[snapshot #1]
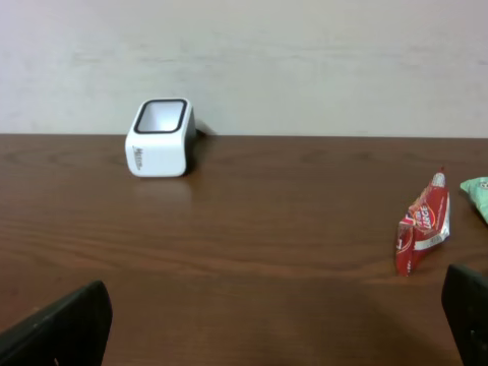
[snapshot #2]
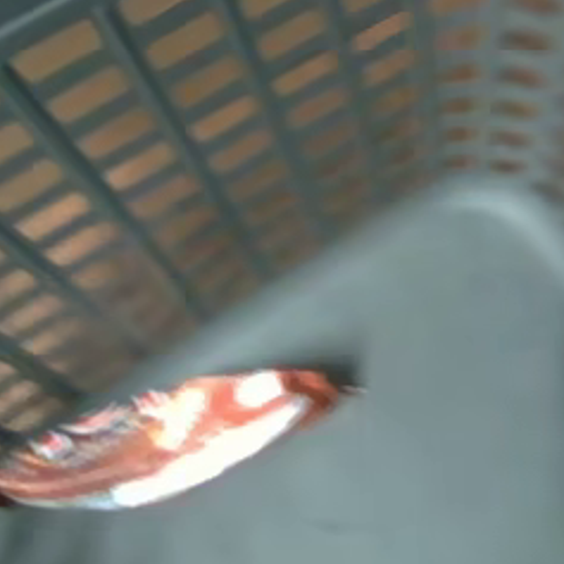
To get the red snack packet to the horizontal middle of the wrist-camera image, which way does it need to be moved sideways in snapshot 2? right
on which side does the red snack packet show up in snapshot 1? right
